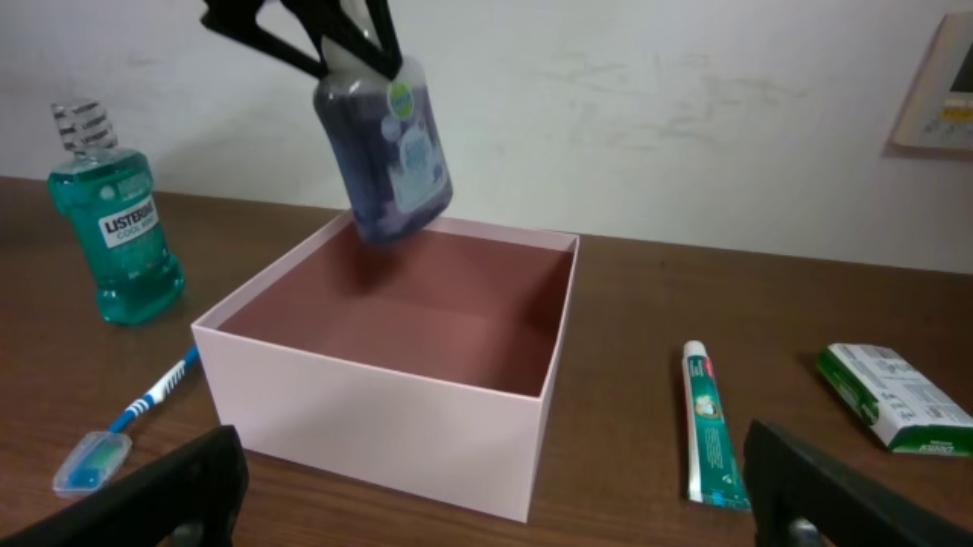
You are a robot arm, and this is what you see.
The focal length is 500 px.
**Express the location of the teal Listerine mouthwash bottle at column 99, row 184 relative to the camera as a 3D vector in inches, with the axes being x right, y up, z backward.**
(-11.2, 2.6, -14.3)

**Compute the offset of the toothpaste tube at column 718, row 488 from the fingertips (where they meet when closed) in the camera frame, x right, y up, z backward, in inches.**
(5.4, -3.6, -7.4)

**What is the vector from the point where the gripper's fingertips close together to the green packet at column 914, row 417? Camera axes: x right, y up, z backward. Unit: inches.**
(11.0, -2.3, -8.7)

